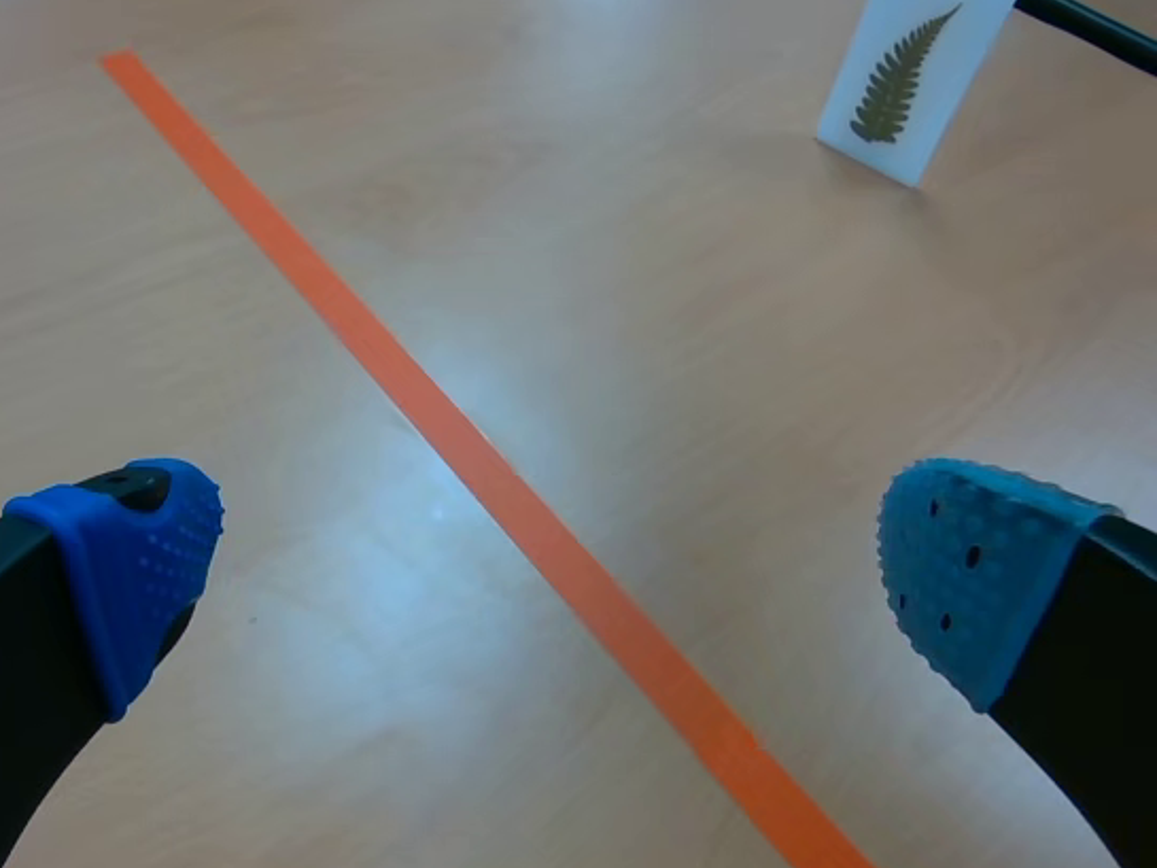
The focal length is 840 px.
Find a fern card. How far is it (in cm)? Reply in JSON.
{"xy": [937, 7], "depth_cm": 40.4}
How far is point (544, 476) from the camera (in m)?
0.311
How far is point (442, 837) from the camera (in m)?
0.239
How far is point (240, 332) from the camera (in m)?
0.339
